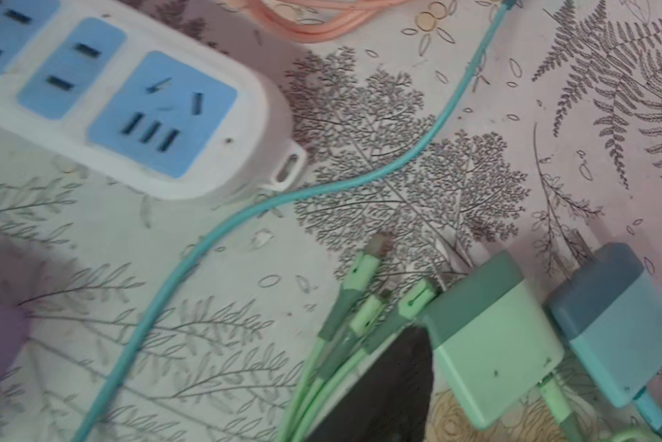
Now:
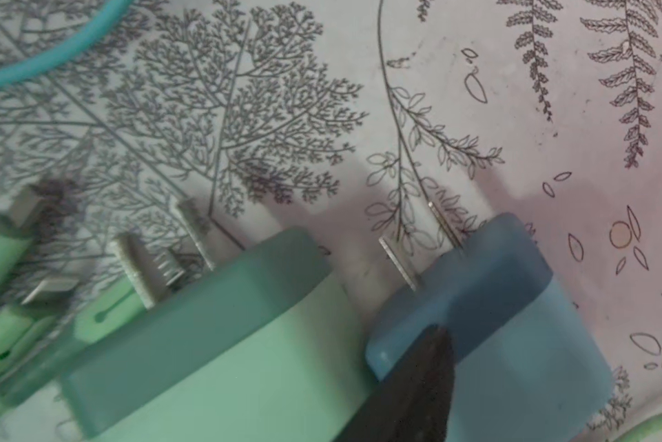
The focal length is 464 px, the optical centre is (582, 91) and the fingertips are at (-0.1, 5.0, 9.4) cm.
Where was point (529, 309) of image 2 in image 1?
[634, 287]
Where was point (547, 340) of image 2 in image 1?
[645, 306]
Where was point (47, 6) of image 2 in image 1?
[382, 142]
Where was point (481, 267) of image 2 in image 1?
[600, 269]
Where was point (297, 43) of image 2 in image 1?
[494, 153]
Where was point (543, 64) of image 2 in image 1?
[620, 156]
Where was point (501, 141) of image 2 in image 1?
[602, 202]
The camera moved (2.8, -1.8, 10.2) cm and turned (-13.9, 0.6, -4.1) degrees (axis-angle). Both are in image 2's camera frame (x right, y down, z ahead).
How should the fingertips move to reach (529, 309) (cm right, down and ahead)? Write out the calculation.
Same point in image 1: (634, 287)
Lens distortion: small
Without the rotation = (634, 287) rotated by (13.9, -0.6, 4.1) degrees = (616, 167)
Shift in y = 167 - 309 = -142 px
Pixels from centre = 167 - 91 = 76 px
Depth = (focal length * move down - pixels from centre * move ahead) / shift = (464 * (-1.8) - 76 * 10.2) / (-142) = (-835.2 - 775.2) / (-142) = -1610.4 / (-142) = 11.3 cm
Right of the camera ~ -1.3 cm
Down from the camera ~ 5.0 cm
From the fingertips = (right, down, depth) - fingertips = (-1.3, 5.0, 11.3) - (-0.1, 5.0, 9.4) = (-1.2, 0.0, 1.9) cm
Between the fingers? no
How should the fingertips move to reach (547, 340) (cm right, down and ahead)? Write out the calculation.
Same point in image 1: (645, 306)
Lens distortion: small
Without the rotation = (645, 306) rotated by (13.9, -0.6, 4.1) degrees = (625, 184)
Shift in y = 184 - 340 = -156 px
Pixels from centre = 184 - 91 = 93 px
Depth = (focal length * move down - pixels from centre * move ahead) / shift = (464 * (-1.8) - 93 * 10.2) / (-156) = (-835.2 - 948.6) / (-156) = -1783.8 / (-156) = 11.4 cm
Right of the camera ~ -0.9 cm
Down from the camera ~ 5.8 cm
From the fingertips = (right, down, depth) - fingertips = (-0.9, 5.8, 11.4) - (-0.1, 5.0, 9.4) = (-0.8, 0.8, 2.0) cm
Between the fingers? maybe
